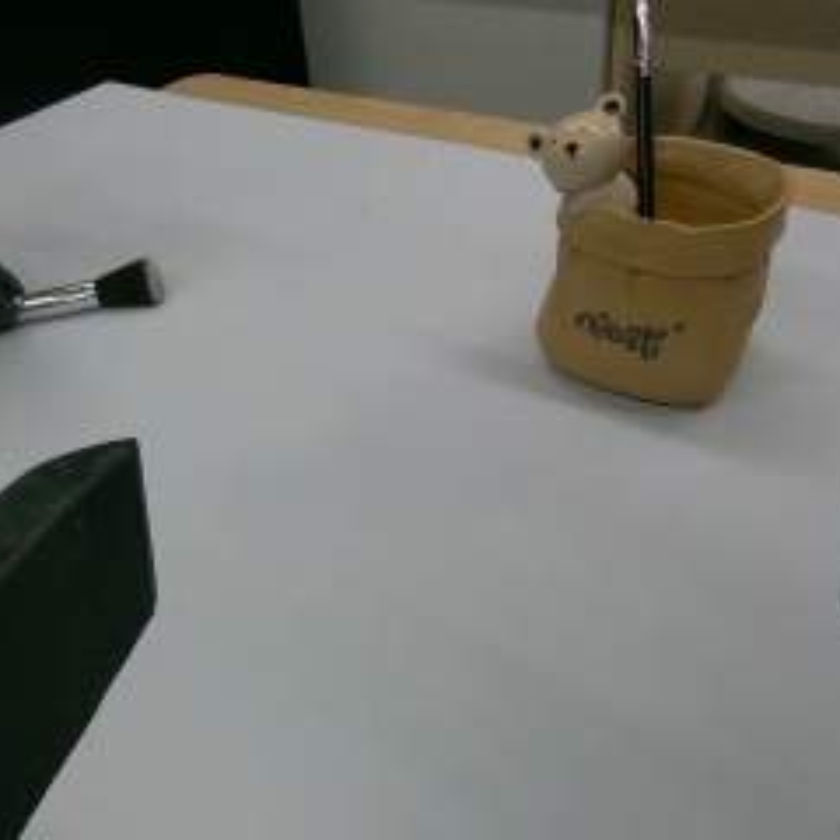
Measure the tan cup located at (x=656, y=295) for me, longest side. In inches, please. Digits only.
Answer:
3.9
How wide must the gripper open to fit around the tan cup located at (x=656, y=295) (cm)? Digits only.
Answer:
7.0
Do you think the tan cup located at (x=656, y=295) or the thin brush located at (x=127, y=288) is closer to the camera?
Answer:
tan cup
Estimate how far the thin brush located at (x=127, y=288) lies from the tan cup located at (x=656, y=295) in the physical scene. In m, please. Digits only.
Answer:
0.246
